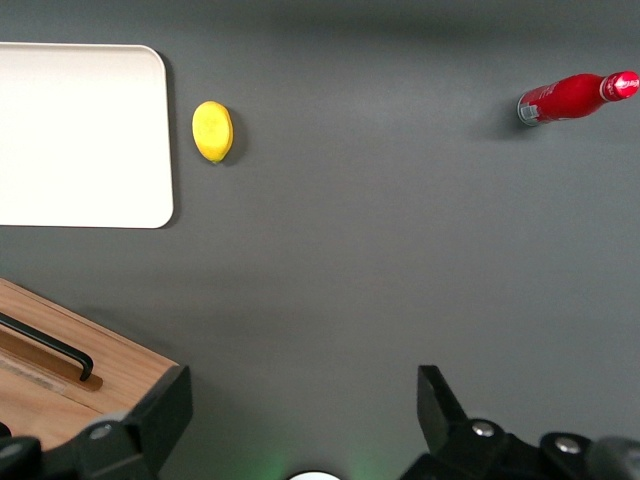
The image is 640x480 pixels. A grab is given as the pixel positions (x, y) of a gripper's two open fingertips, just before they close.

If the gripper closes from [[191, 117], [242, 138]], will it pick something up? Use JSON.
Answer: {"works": true}

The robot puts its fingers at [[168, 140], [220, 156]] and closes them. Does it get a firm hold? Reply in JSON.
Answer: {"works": false, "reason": "finger_hits_object"}

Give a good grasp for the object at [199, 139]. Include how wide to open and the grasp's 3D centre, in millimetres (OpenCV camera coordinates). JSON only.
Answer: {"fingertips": [[203, 159], [224, 103]], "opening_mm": 90, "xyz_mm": [-166, -164, 579]}

